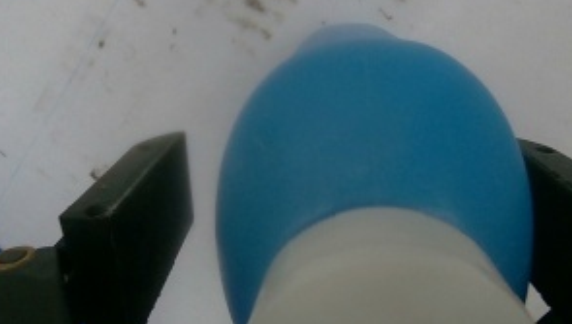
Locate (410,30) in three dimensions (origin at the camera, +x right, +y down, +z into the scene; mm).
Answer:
(61, -65, 203)

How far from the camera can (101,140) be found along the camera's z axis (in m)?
0.24

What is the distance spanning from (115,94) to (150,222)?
0.535 feet

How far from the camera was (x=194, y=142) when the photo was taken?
234 mm

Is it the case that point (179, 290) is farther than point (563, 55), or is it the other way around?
point (179, 290)

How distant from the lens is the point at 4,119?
0.24m

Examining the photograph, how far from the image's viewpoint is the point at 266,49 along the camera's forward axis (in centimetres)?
21.4

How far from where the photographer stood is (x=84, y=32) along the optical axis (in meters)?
0.22

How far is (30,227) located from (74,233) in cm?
22.6

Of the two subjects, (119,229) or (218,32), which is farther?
(218,32)

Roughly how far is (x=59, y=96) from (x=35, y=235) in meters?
0.09

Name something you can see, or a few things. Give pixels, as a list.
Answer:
- bottle (371, 146)

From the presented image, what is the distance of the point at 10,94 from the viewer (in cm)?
23.7

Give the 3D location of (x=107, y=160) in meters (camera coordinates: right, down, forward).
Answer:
(-0.102, -0.001, 0.242)

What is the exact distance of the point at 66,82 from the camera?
0.758 feet

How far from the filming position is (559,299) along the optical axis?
0.255 feet

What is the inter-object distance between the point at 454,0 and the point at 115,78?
0.18 m

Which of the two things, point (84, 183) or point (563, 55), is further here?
point (84, 183)
